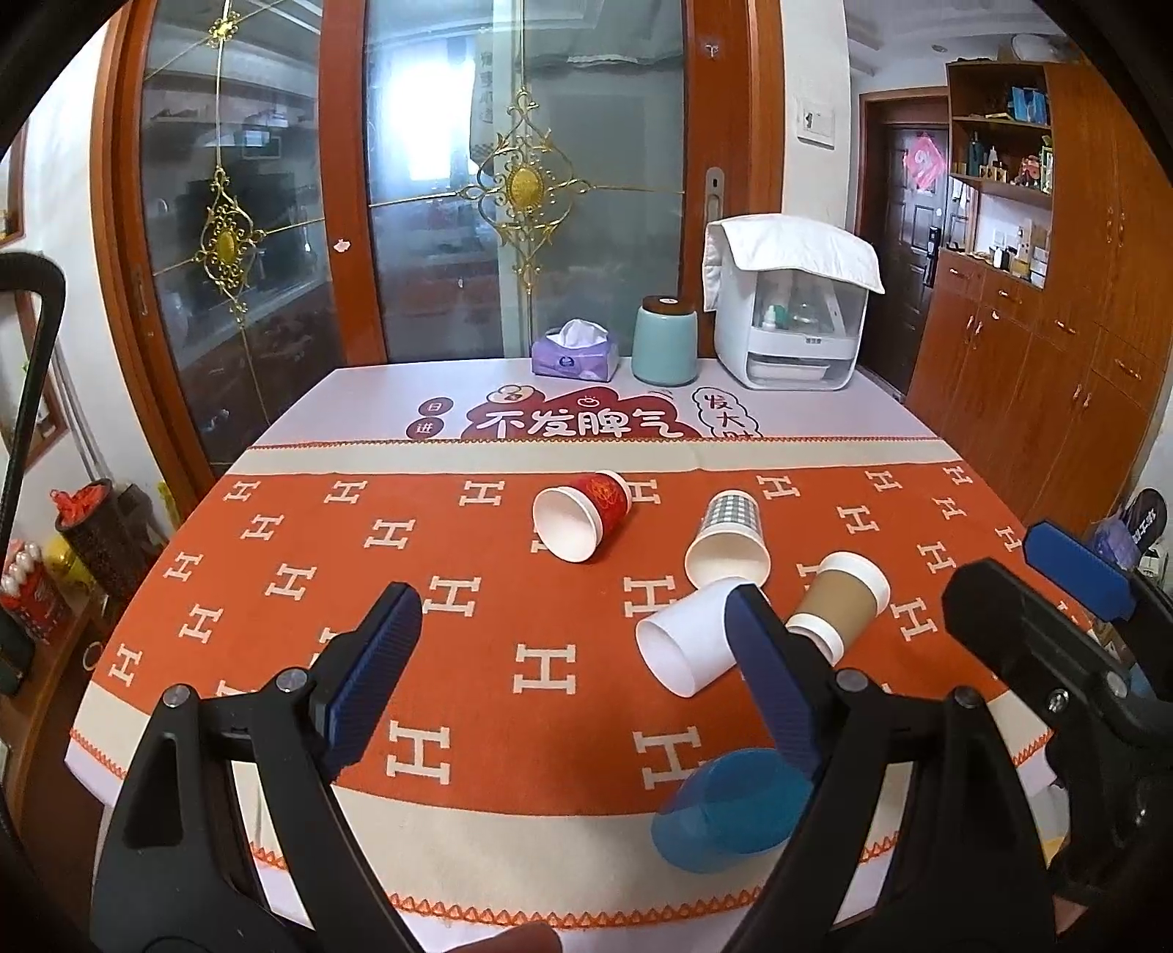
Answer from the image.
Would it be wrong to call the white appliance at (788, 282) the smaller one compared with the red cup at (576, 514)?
yes

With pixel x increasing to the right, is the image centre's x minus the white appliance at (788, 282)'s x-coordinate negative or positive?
negative

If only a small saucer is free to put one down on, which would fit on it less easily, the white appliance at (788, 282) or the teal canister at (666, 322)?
the white appliance

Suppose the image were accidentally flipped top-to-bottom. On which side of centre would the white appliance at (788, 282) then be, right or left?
right

